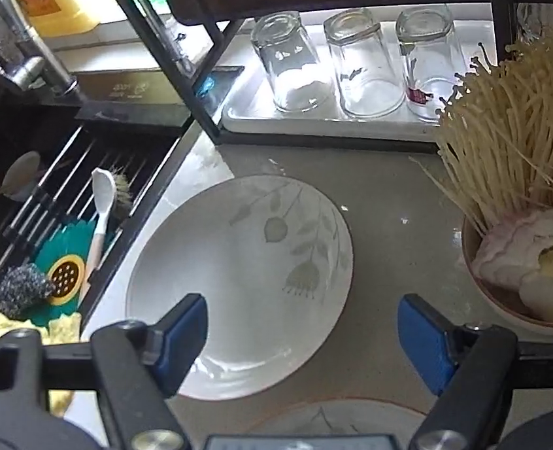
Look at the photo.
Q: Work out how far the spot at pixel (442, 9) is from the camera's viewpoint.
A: 34.5 cm
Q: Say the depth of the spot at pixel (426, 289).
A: 32.7 cm
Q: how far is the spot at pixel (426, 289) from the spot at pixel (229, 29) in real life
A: 32.6 cm
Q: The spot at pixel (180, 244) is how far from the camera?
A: 40.6 cm
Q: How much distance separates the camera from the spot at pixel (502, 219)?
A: 24.3 cm
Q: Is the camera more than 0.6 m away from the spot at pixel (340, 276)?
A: no
